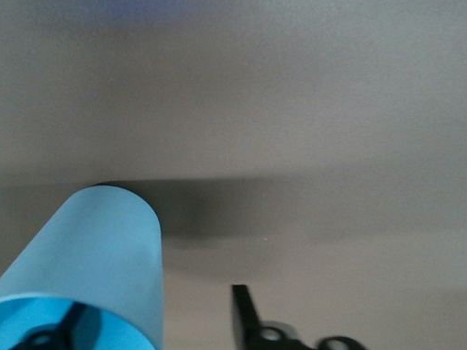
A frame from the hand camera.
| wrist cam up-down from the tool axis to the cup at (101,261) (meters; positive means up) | +0.027 |
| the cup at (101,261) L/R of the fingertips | left |
